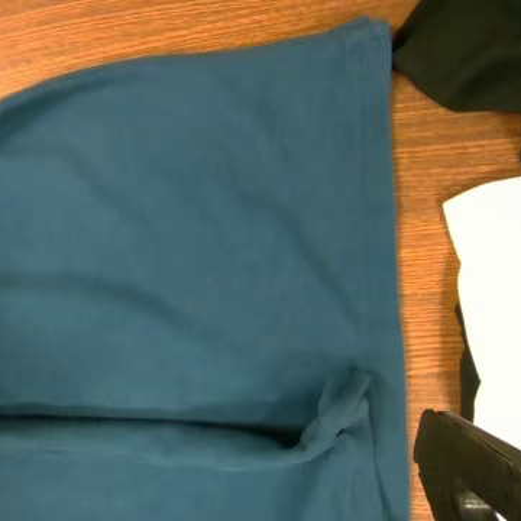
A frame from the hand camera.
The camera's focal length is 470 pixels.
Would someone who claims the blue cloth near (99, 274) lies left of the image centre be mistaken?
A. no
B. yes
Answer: A
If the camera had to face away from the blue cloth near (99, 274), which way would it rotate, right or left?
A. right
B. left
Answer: A
